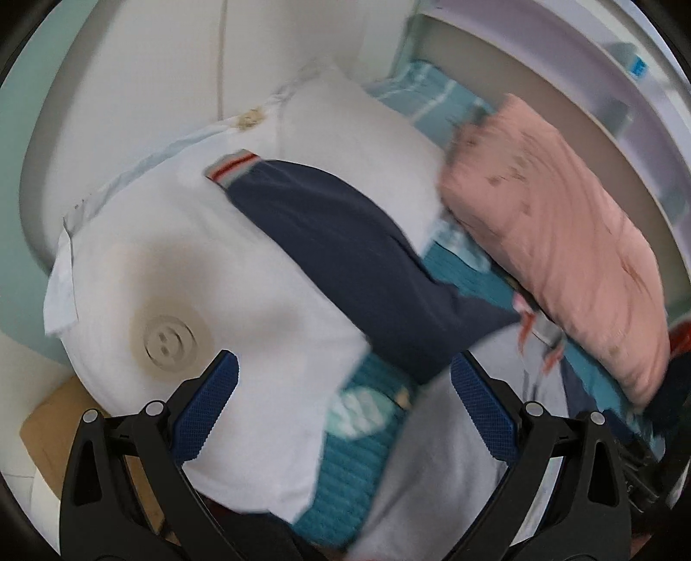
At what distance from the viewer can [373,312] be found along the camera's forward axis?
32.0cm

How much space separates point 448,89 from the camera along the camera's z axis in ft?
2.320

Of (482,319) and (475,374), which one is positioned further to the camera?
(482,319)

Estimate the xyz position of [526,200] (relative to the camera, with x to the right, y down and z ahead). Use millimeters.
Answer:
(314, -135, 373)

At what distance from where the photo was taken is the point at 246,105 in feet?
1.355

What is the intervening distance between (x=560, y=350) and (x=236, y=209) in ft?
2.125

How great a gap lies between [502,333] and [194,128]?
63.7 cm

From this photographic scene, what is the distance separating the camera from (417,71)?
0.711 metres

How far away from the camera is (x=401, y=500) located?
248mm

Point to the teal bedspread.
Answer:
[345,466]

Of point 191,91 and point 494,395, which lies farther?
point 191,91

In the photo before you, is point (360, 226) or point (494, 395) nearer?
point (494, 395)

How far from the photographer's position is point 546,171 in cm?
39.0

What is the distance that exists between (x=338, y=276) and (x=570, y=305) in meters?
0.466

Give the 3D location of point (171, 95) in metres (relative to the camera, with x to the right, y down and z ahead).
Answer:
(-0.263, -0.277, 0.269)

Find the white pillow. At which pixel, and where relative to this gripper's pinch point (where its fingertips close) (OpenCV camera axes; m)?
(181, 276), offset (-0.174, -0.036, 0.118)

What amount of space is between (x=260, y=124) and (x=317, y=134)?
116 millimetres

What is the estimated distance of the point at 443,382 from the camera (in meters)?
0.327

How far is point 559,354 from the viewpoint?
1.360ft
